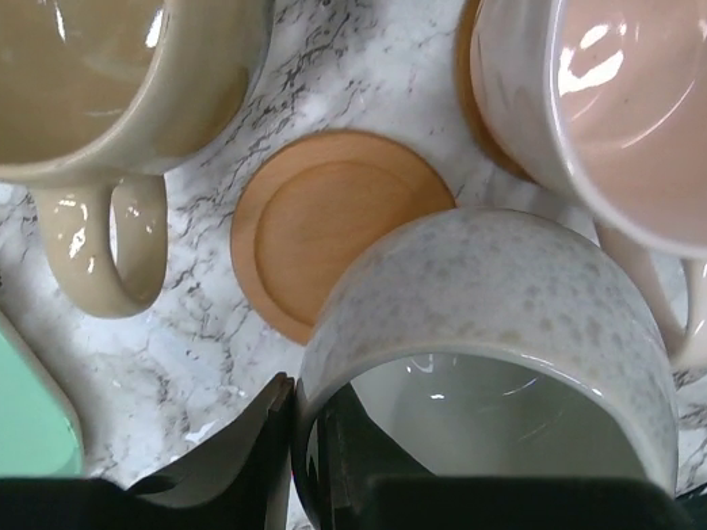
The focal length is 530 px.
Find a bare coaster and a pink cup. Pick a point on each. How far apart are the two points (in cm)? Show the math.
Bare coaster: pixel (329, 221), depth ≈ 20.3 cm
Pink cup: pixel (654, 106), depth ≈ 18.4 cm
Difference in the image plane ≈ 12.0 cm
Depth difference = 20.3 - 18.4 = 1.9 cm
Straight-line distance = √(difference in the image plane² + depth difference²) = √(12.0² + 1.9²) = 12.1 cm
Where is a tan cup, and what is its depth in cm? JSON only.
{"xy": [46, 79], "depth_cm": 16.6}
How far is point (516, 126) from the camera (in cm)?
12.7
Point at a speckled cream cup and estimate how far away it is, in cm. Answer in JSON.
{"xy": [492, 324], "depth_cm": 10.5}
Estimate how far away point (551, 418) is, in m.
0.164
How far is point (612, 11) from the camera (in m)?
0.170
